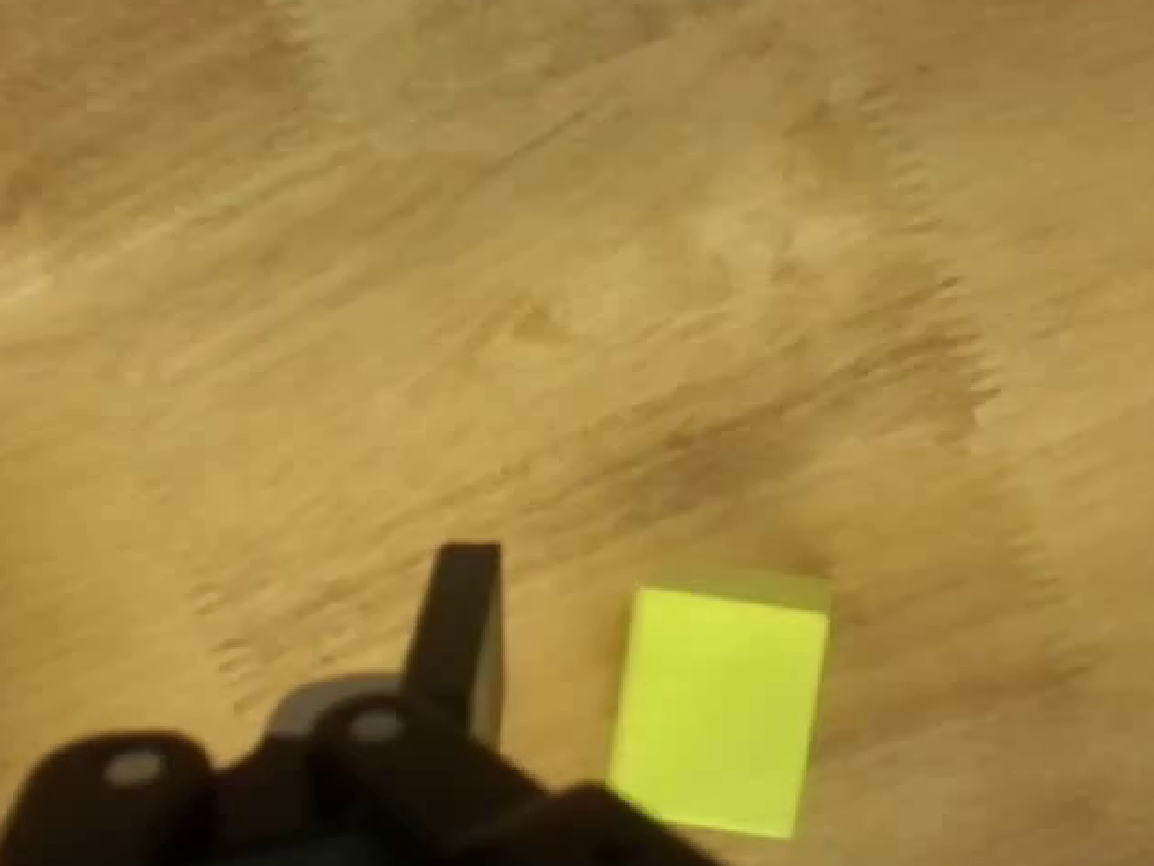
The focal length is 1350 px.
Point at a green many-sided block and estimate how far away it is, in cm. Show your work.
Pixel: (729, 631)
Opposite edges: (624, 683), (813, 711)
Apparent size = sqrt((813 - 624)^2 + (711 - 683)^2) = 191 px
Physical size: about 2.7 cm
Depth = focal length * physical size / apparent size = 1350 * 2.7 / 191 = 19.1 cm
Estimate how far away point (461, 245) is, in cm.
21.6
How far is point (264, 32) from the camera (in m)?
0.212
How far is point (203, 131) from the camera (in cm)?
21.3
